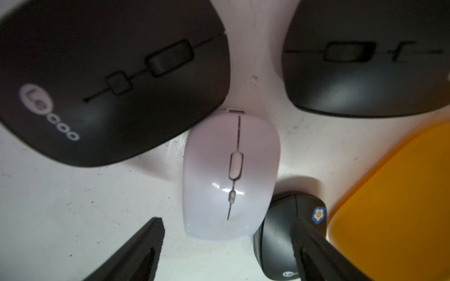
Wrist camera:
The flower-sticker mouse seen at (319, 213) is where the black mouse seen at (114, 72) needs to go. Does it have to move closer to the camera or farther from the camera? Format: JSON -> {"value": "farther"}
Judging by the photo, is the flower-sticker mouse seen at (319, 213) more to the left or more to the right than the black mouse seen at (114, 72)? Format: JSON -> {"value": "right"}
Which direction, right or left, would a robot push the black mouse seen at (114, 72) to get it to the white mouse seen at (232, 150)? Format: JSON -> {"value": "right"}
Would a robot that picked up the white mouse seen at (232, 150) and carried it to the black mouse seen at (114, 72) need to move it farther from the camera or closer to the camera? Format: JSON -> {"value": "closer"}
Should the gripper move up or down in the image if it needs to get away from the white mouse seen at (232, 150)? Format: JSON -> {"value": "down"}
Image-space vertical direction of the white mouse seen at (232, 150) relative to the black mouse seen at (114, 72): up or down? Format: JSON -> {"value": "down"}
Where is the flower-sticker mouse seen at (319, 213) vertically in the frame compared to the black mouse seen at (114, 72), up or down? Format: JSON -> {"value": "down"}
